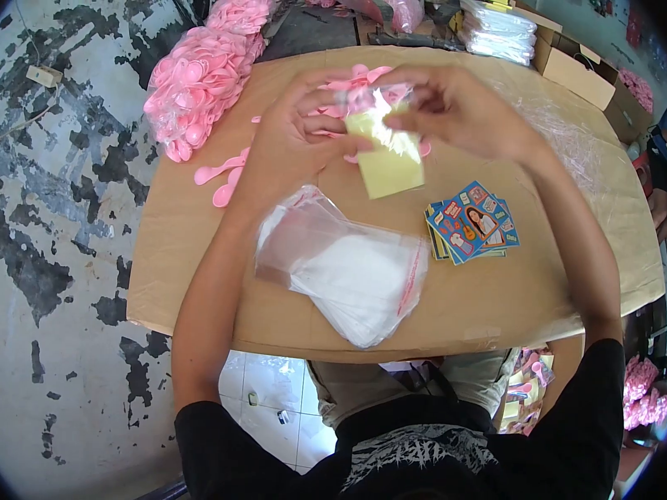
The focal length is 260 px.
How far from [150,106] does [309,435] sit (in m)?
1.306

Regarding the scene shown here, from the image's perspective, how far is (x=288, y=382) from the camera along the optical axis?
1.047 m

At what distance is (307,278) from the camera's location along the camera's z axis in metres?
0.275

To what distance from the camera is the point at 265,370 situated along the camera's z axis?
1.045m

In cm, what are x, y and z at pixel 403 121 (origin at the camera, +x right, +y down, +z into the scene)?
(6.1, -10.9, 19.3)

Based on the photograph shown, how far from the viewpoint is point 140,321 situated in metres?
0.317

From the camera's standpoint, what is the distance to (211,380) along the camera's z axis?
0.248 meters

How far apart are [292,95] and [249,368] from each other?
46.12 inches

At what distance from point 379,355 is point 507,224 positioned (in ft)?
0.668

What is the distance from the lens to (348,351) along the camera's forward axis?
259 mm

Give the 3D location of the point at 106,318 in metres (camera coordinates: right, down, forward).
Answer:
(-0.833, 0.260, 0.639)

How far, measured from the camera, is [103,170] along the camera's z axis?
0.612m

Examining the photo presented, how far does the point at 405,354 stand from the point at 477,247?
0.135 m

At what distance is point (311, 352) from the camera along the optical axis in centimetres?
26.7

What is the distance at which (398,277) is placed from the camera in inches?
9.98

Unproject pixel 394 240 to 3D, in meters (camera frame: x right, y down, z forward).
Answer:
(0.066, -0.010, 0.269)
